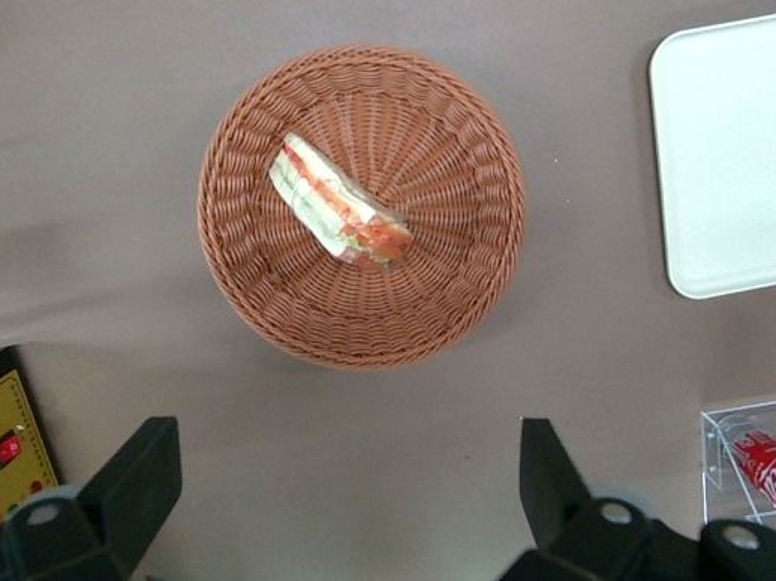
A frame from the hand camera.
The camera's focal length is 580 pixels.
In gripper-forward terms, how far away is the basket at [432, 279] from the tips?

Estimated 16.0 inches.

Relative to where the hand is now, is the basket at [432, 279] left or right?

The answer is right.

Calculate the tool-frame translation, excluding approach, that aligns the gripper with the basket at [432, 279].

It's 1.9 inches right and 2.1 inches down.

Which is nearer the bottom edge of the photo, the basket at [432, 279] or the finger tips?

The finger tips are nearer the bottom of the photo than the basket at [432, 279].

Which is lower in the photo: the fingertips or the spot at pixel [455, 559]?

In the photo, the spot at pixel [455, 559] appears lower than the fingertips.

